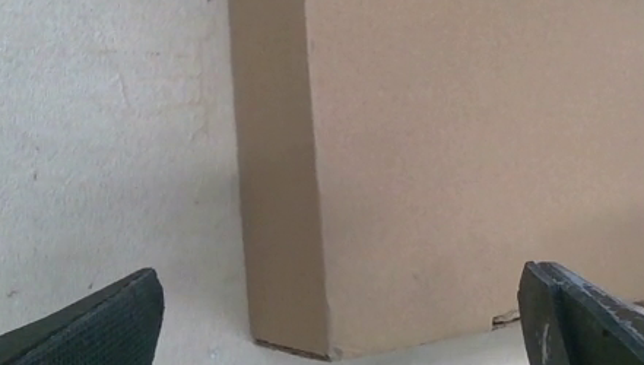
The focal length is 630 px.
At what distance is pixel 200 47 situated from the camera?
236 millimetres

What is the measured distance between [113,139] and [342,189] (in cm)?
8.3

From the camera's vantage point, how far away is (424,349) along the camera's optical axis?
0.263 meters

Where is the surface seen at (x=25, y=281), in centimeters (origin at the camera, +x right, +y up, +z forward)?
(-8.9, -3.0, 20.0)

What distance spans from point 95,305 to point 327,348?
77 millimetres

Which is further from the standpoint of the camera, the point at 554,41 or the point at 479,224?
the point at 554,41

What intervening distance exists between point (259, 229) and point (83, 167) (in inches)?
2.37

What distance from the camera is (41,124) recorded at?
20.8 centimetres

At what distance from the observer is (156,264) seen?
8.58 inches

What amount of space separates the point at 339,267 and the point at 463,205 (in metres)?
0.051

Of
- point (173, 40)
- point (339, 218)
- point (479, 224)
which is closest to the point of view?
point (339, 218)

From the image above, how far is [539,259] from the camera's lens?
21.7cm

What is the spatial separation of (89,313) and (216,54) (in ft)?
0.460

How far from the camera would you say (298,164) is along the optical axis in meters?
0.194

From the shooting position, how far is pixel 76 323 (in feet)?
0.365

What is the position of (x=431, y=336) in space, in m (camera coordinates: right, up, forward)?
(0.034, -0.048, 0.193)

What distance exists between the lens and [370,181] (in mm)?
191

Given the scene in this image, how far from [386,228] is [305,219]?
0.080 ft

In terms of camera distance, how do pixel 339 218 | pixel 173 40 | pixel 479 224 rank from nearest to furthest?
pixel 339 218
pixel 479 224
pixel 173 40

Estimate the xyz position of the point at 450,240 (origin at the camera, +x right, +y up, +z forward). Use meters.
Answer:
(0.042, -0.019, 0.201)

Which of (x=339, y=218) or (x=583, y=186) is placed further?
(x=583, y=186)

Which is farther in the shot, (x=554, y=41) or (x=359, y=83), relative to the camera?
(x=554, y=41)

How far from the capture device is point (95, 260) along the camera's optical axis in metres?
0.209
